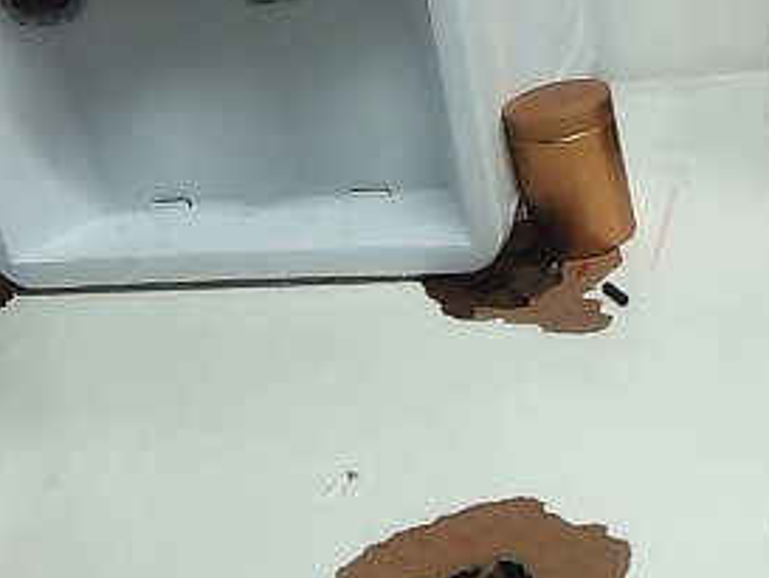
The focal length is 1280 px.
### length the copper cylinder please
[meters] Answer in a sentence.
I'd put the copper cylinder at 0.074 m.

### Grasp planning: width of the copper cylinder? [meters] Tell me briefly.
Best guess: 0.046 m.

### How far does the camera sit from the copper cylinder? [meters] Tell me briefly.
Estimated at 0.534 m.

